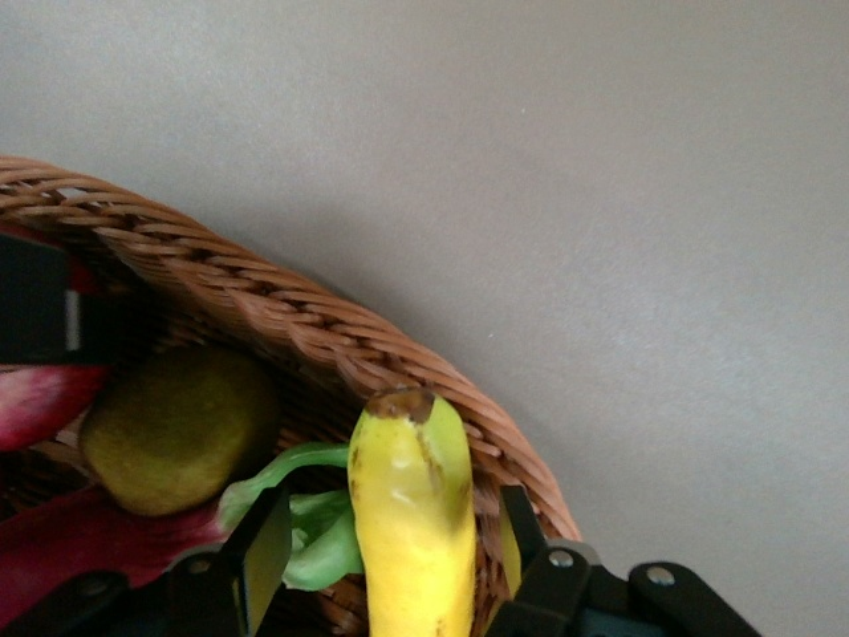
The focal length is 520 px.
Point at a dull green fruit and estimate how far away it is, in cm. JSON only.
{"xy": [178, 427], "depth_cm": 17.9}
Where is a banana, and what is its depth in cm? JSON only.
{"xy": [410, 519], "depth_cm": 14.0}
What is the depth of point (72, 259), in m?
0.173
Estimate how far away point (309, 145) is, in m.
0.224
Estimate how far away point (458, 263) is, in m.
0.223
